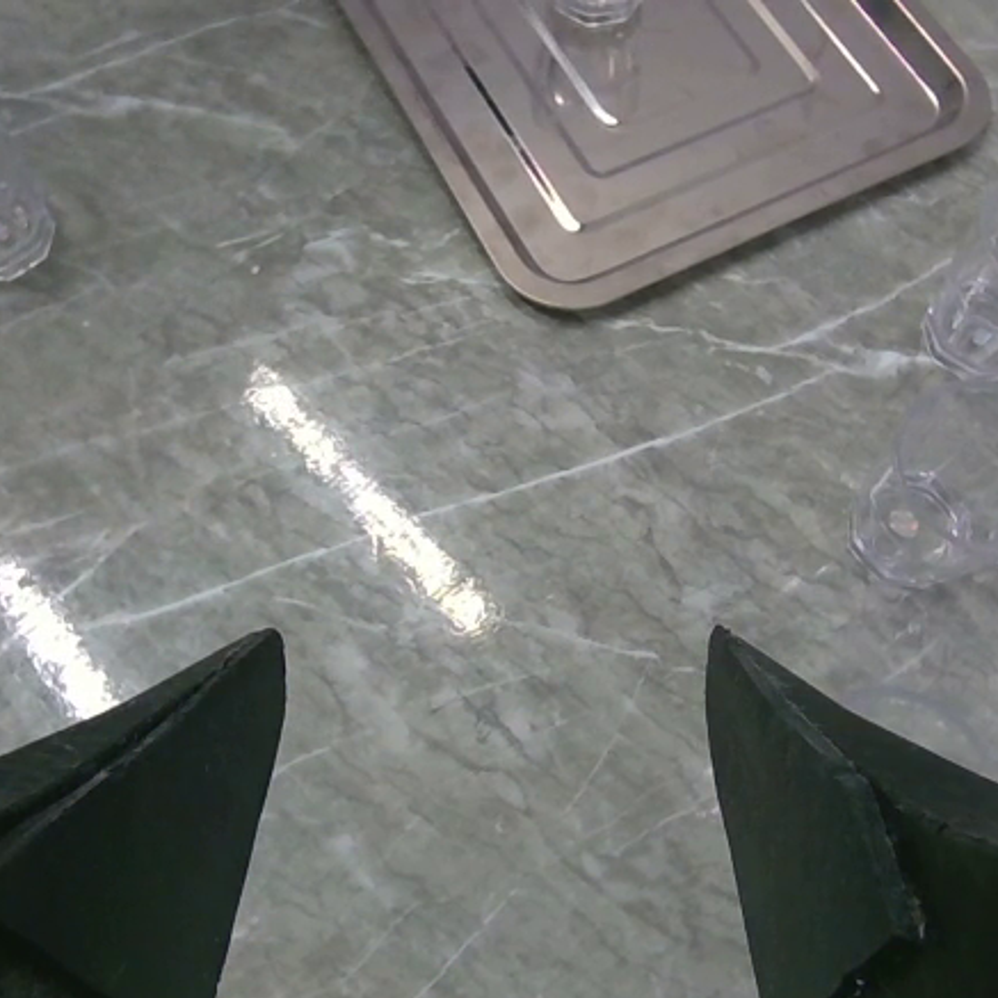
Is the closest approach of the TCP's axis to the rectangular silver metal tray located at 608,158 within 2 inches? no
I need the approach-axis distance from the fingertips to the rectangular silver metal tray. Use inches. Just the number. 13.0
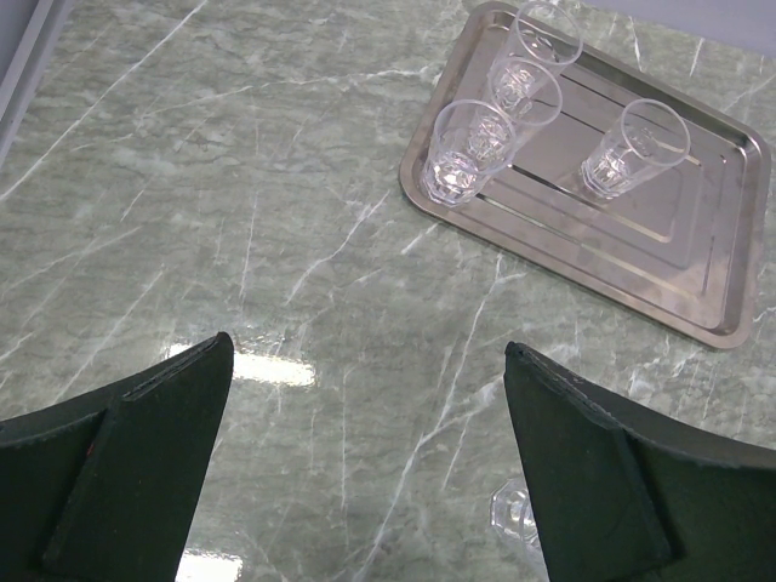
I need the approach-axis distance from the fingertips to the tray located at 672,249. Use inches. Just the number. 9.4
